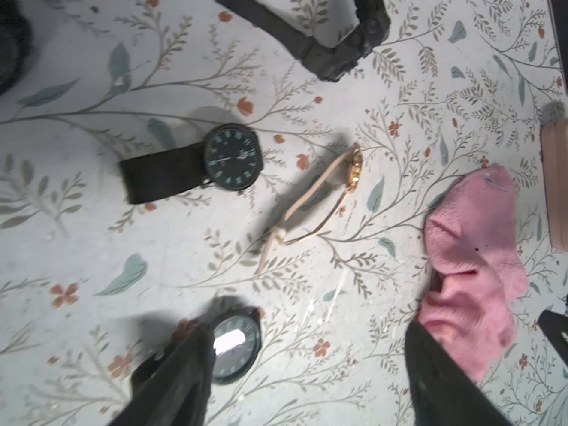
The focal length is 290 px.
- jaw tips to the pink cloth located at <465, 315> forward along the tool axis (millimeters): 121
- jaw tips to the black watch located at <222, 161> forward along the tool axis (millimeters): 99
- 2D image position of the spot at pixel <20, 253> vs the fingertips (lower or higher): higher
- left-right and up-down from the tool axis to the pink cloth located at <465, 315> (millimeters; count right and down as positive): (+148, +143)
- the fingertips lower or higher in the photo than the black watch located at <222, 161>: lower
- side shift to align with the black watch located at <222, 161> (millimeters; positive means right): -51
